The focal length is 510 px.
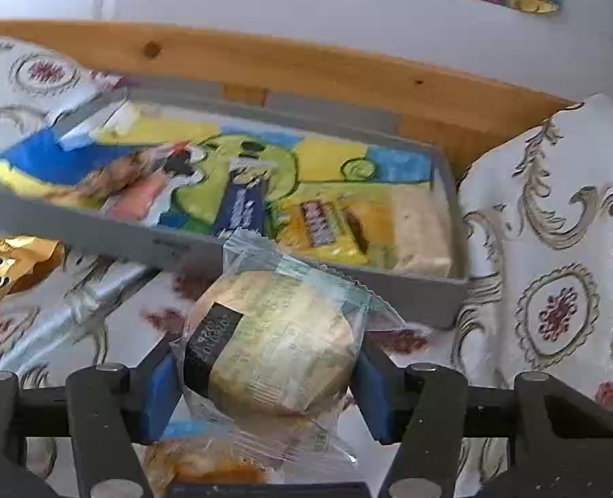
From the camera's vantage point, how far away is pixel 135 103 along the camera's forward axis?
1.722ft

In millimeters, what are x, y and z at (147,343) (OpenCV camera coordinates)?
(-91, 56, 281)

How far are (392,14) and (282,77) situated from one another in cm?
15.2

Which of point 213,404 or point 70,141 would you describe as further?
point 70,141

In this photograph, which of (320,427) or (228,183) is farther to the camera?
(228,183)

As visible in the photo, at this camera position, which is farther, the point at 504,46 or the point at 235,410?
the point at 504,46

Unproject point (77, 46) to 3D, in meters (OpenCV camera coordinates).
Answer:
(-0.260, -0.232, 0.507)

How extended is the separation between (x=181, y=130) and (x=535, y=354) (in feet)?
1.313

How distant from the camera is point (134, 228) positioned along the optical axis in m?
0.306

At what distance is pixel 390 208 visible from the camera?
1.253 ft

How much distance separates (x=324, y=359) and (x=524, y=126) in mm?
456

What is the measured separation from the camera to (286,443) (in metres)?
0.124

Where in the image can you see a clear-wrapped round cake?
(272,353)

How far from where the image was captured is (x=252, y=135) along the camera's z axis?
1.699ft

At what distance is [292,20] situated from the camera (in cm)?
54.2

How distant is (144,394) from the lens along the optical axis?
0.305 ft

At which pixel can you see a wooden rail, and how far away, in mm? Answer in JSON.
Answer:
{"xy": [295, 53], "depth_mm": 490}

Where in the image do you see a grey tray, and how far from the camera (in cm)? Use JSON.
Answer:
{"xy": [97, 230], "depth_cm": 31.5}

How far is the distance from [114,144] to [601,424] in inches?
19.08

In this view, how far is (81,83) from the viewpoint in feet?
1.515
